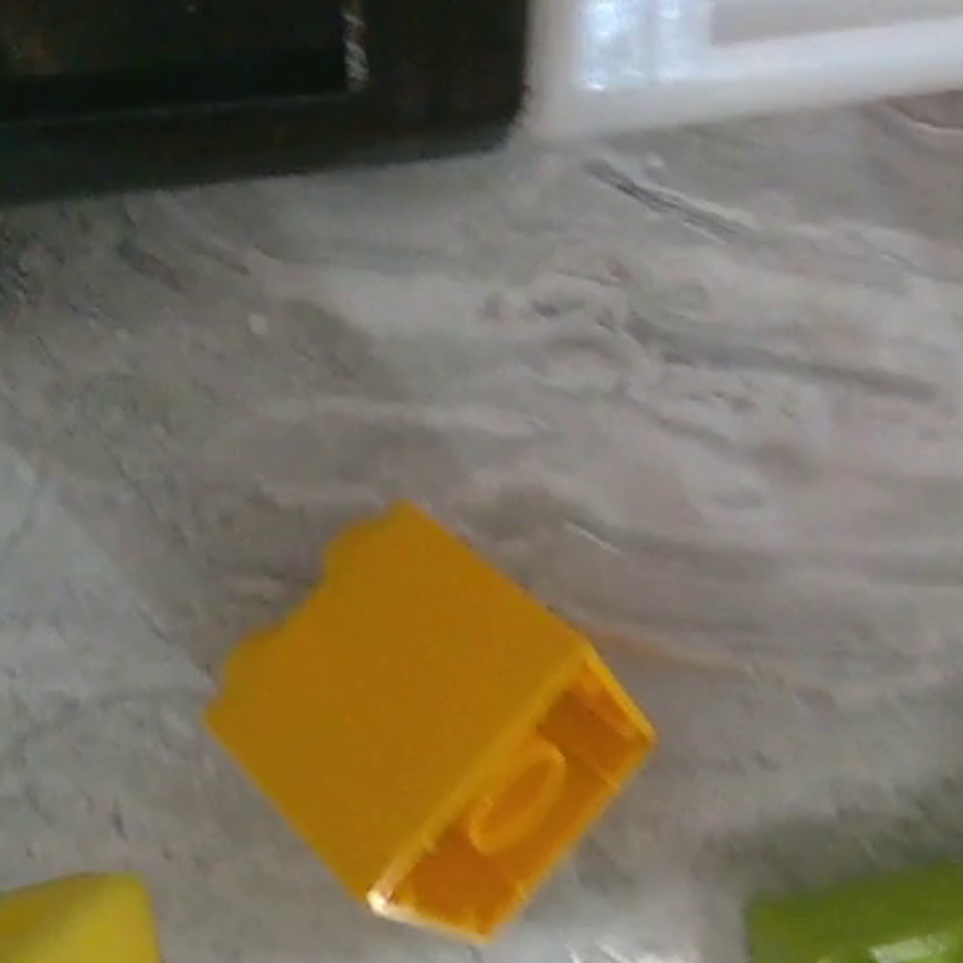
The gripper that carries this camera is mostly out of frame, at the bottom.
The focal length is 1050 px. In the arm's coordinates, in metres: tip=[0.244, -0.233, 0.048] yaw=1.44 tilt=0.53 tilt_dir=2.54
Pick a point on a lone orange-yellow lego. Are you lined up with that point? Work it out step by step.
Lone orange-yellow lego: at (431, 754)
Spot straight below the gripper: (514, 869)
Error right in the picture ≈ -0.011 m
Error up in the picture ≈ 0.016 m
Picture right, in the arm's axes = (cos(yaw), sin(yaw)) = (cos(1.44), sin(1.44)) = (0.130, 0.991)
Picture up, in the arm's axes = (-sin(yaw), cos(yaw)) = (-0.991, 0.130)
Move = error right × picture right + error up × picture up = -0.011 × (0.130, 0.991) + 0.016 × (-0.991, 0.130) = (-0.017, -0.009) m
Target = tip + move = (0.244, -0.233) + (-0.017, -0.009) = (0.227, -0.242) m
Distance to move = √((-0.017)² + (-0.009)²) = 0.019 m
Lined up (within 0.02 m)? 0.019 < 0.02, so yes
